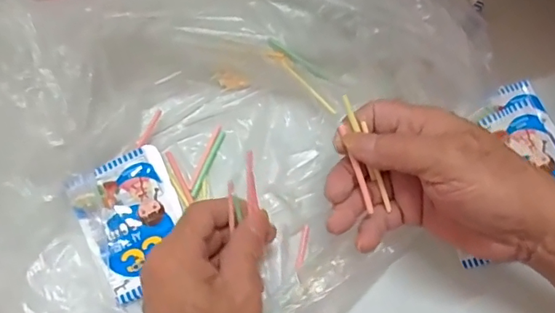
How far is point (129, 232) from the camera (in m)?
0.36
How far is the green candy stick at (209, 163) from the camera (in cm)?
38.7
